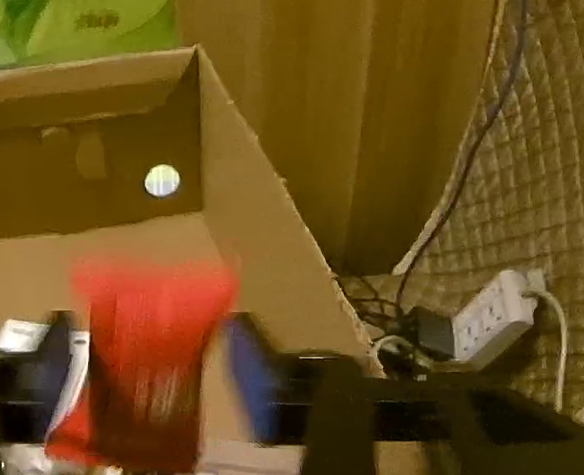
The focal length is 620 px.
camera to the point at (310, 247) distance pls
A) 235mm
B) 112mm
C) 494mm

A) 235mm

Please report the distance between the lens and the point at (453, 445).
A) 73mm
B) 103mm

A) 73mm

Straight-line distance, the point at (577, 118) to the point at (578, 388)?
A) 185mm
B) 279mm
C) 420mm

B) 279mm

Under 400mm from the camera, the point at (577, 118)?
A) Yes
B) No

B) No

